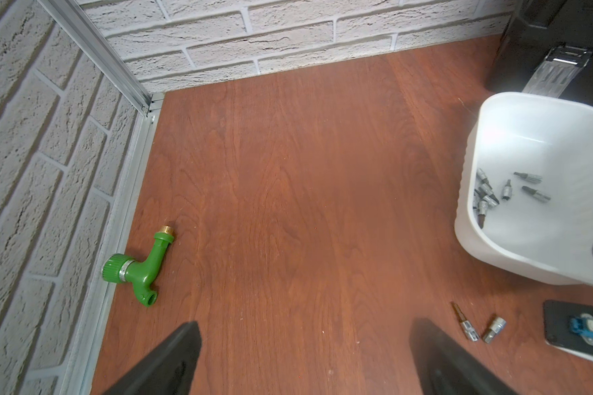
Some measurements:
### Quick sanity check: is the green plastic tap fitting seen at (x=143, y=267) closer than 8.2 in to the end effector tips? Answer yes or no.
No.

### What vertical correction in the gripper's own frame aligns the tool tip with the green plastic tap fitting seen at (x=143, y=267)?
5.6 in down.

